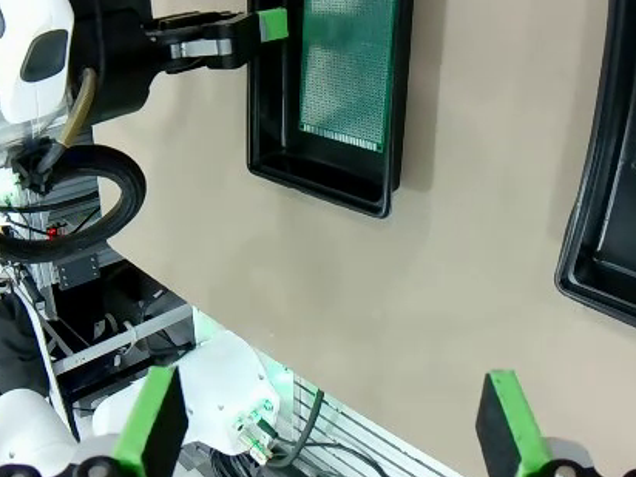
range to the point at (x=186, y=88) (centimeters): 50.6
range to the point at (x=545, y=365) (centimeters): 32.3
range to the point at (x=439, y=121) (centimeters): 32.9
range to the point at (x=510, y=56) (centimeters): 28.4
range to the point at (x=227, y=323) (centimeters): 57.3
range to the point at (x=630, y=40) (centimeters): 22.1
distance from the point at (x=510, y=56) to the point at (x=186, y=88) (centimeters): 32.5
